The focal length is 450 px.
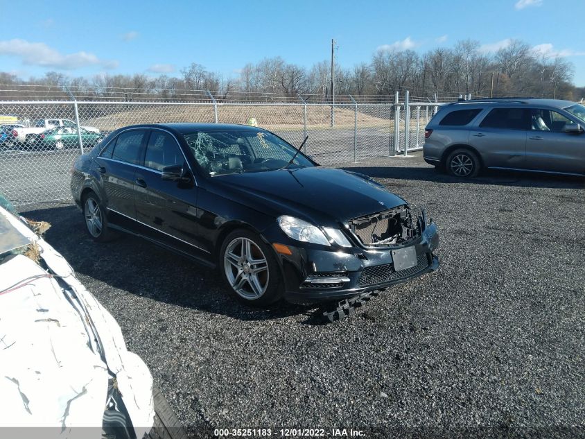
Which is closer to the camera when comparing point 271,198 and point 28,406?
point 28,406

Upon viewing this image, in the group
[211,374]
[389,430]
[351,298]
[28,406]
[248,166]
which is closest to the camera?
[28,406]

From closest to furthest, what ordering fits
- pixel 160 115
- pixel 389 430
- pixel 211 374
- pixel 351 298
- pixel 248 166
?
pixel 389 430 → pixel 211 374 → pixel 351 298 → pixel 248 166 → pixel 160 115

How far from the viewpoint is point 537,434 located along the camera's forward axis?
7.85 feet

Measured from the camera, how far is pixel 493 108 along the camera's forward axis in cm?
1023

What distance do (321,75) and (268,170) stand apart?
169 feet

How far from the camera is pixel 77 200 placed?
6053 millimetres

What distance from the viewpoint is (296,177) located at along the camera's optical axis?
437 cm

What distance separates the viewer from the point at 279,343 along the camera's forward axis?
3.31 metres

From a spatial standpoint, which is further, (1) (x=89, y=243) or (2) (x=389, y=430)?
(1) (x=89, y=243)

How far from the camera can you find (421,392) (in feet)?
9.01

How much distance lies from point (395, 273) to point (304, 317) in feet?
2.74

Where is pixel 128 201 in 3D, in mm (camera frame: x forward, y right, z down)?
(5013, -1840, -202)

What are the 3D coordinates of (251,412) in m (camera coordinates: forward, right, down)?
(2.57, -0.24, 1.11)

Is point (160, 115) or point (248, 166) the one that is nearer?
point (248, 166)

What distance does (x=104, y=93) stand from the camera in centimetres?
1140

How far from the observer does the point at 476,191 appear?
29.6 feet

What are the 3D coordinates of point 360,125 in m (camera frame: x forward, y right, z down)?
(15.58, 2.38, -3.27)

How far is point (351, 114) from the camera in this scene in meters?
16.8

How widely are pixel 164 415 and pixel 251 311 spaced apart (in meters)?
1.58

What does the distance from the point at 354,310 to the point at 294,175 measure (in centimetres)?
146

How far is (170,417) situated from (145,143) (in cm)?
346

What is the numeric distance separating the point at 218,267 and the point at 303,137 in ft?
41.6
